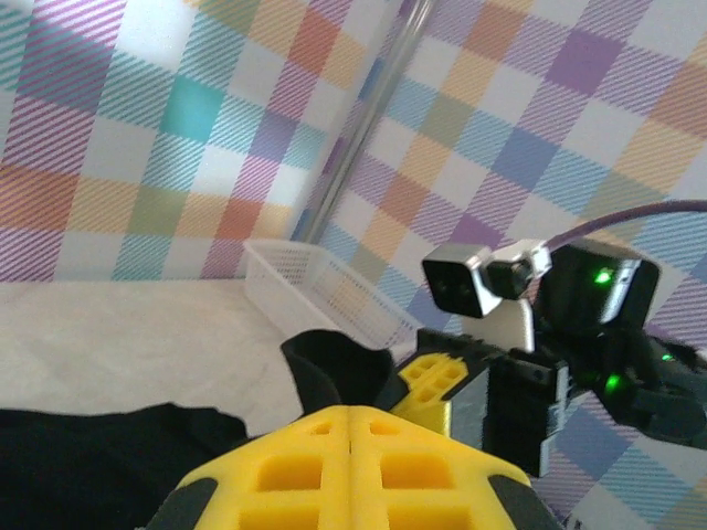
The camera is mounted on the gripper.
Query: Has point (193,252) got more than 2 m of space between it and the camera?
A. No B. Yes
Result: A. No
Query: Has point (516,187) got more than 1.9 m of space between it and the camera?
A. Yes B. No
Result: B. No
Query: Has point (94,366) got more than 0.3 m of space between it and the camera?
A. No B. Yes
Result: B. Yes
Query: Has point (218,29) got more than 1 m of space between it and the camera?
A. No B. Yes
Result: A. No
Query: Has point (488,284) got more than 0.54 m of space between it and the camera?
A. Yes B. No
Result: B. No
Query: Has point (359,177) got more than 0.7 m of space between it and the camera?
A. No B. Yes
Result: B. Yes
